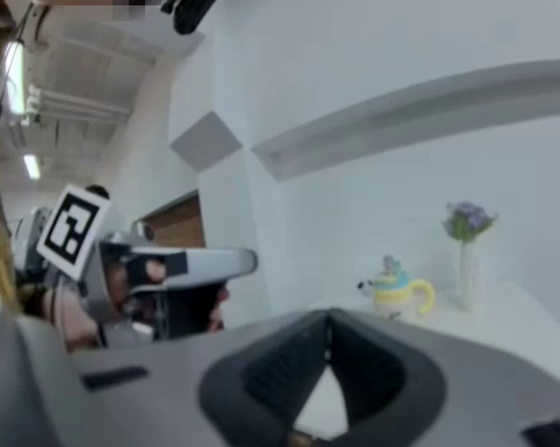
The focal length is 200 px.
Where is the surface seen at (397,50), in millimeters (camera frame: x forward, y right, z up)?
(461, 358, 572)

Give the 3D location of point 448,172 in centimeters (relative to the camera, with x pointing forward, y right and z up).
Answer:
(54.3, 57.6, 17.6)

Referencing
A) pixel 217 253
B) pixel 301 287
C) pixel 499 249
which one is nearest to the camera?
pixel 217 253

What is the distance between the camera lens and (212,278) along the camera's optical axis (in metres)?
0.164

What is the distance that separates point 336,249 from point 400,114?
0.610 metres

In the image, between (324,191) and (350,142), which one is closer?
(350,142)

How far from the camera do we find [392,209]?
2.239 feet

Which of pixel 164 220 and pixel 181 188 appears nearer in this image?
pixel 181 188

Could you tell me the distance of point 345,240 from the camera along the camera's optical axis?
813 millimetres

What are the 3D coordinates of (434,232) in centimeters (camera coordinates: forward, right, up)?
(59.4, 54.4, -3.9)

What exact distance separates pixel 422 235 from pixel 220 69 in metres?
1.098

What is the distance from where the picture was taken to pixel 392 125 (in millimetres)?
640

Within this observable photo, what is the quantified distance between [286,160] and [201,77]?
0.561 meters

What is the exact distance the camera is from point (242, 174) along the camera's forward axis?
2.872 ft

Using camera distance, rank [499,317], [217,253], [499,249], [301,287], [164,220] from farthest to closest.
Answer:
[164,220] → [301,287] → [499,249] → [499,317] → [217,253]

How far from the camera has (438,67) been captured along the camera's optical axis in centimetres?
39.5

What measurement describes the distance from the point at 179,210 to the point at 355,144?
1.479 metres

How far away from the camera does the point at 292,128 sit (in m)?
0.736

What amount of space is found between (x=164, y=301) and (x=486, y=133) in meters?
0.925

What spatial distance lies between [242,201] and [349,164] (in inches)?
18.76

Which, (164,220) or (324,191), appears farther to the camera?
(164,220)

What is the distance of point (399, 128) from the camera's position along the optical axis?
626mm

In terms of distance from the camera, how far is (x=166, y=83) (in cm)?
154.3
